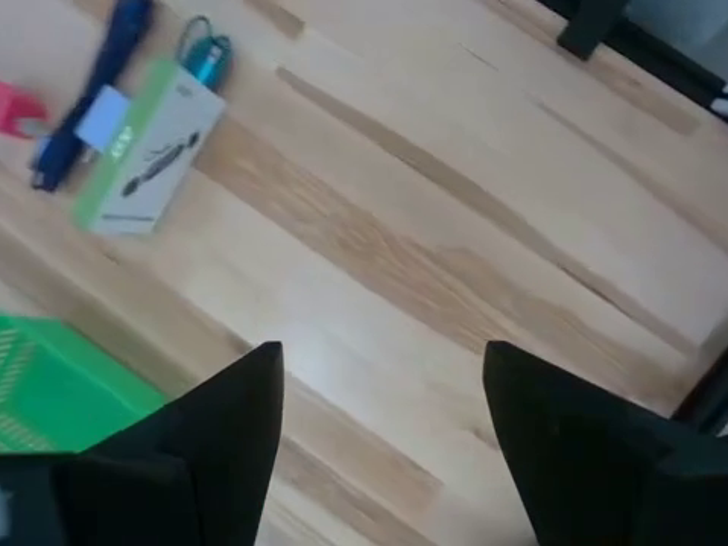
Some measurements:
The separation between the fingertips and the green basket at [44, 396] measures 0.40 metres.
